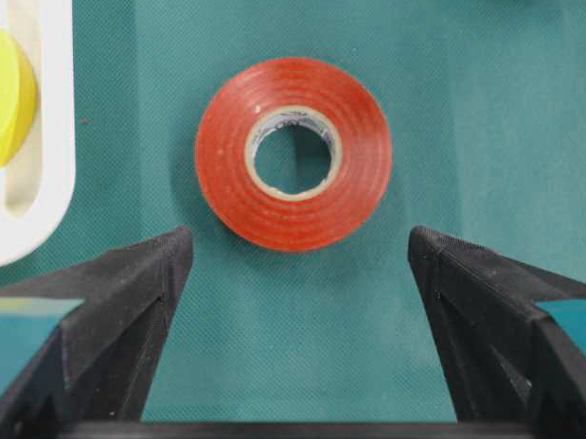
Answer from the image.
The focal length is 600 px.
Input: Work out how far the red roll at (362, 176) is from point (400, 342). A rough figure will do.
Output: 7 cm
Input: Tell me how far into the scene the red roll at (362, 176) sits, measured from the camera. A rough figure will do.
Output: 23 cm
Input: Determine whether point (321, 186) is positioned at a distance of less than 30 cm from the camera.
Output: yep
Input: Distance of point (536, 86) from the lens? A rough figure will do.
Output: 25 cm
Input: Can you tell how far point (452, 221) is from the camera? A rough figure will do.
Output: 24 cm
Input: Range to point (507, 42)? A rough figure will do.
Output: 25 cm
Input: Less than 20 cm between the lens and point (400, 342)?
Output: nope
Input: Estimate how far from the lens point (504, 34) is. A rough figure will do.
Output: 25 cm
